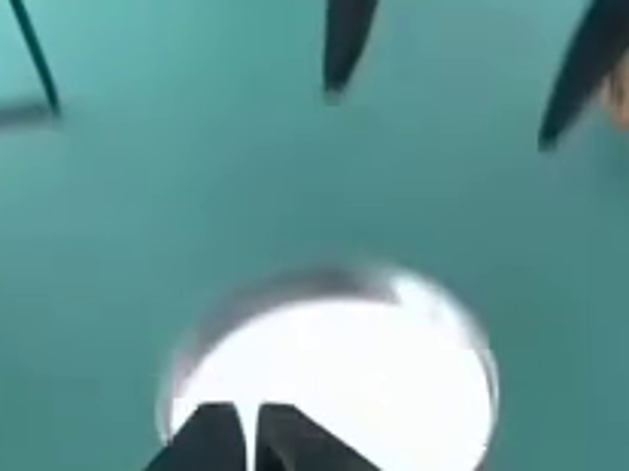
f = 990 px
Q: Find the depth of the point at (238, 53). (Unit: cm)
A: Approximately 45.3 cm.
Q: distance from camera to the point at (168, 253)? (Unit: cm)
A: 36.8 cm from the camera.
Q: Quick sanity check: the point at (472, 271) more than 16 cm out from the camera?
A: Yes.
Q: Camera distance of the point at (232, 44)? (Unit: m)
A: Looks like 0.457 m.
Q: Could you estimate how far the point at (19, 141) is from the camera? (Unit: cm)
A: I'd say 42.9 cm.
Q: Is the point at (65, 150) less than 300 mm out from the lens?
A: No.
